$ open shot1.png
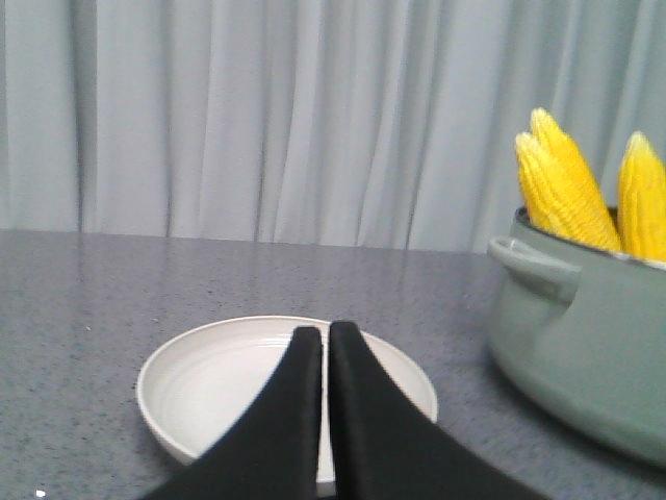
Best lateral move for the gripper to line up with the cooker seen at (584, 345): right.
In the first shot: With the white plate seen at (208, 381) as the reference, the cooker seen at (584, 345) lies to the right in the picture.
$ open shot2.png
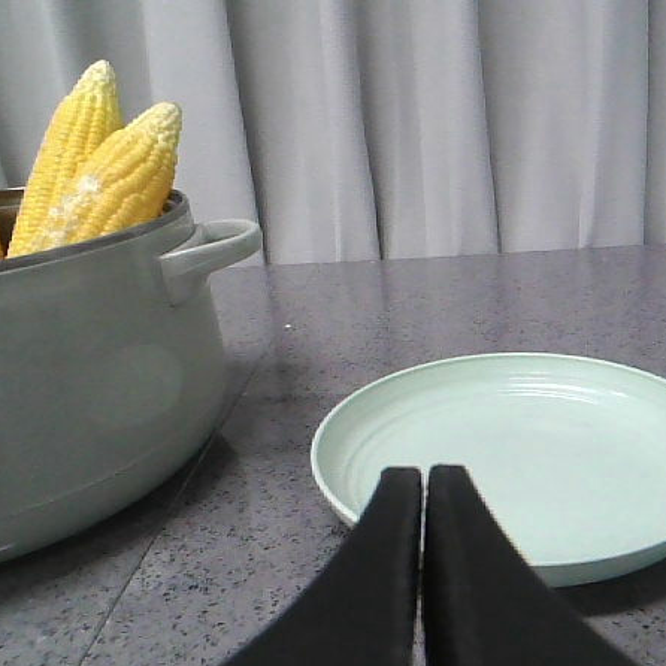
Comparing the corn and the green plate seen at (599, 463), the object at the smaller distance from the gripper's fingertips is the green plate.
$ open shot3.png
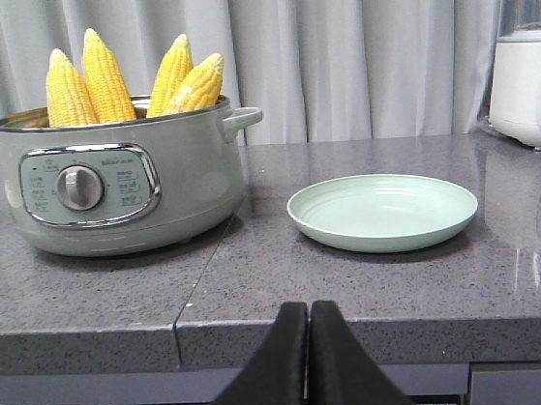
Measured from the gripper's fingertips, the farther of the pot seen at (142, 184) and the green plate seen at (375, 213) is the green plate.
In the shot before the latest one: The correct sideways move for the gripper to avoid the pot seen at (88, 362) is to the right.
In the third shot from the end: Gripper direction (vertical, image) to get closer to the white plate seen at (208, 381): down.
